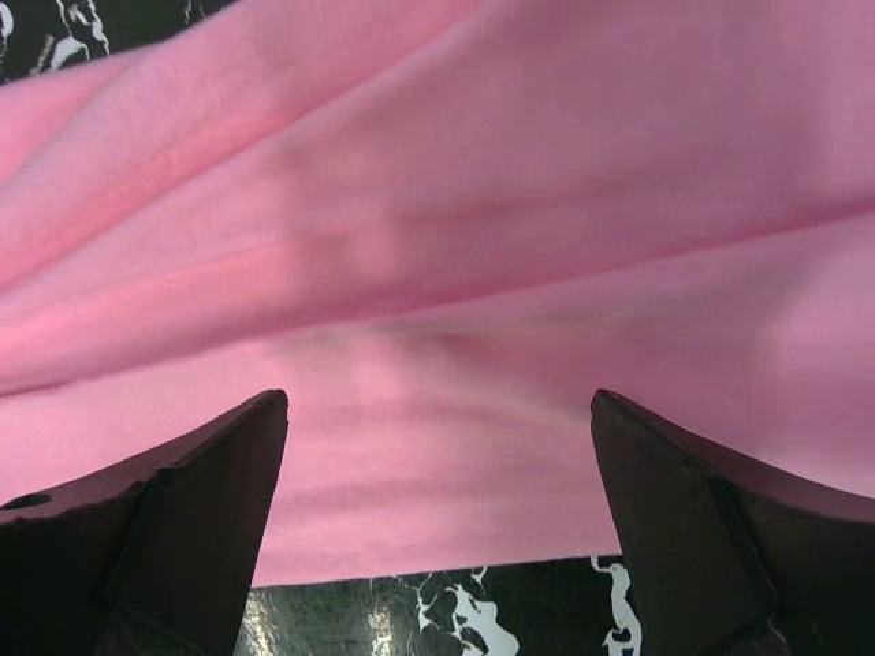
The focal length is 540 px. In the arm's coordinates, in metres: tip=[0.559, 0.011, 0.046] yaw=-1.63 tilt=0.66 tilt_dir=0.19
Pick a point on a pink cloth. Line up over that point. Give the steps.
Pink cloth: pixel (439, 219)
Spot straight below the gripper: (455, 371)
Offset right in the image: about -0.005 m
Offset up in the image: about 0.050 m
Image right, in the arm's axes = (cos(yaw), sin(yaw)) = (cos(-1.63), sin(-1.63)) = (-0.059, -0.998)
Image up, in the arm's axes = (-sin(yaw), cos(yaw)) = (0.998, -0.059)
Move = offset right * image right + offset up * image up = -0.005 * (-0.059, -0.998) + 0.050 * (0.998, -0.059) = (0.050, 0.002) m
Target = tip + move = (0.559, 0.011) + (0.050, 0.002) = (0.609, 0.013) m
Length of the move = sqrt(0.050^2 + 0.002^2) = 0.050 m
Lined up before the move (within 0.02 m)? 0.050 >= 0.02, so no
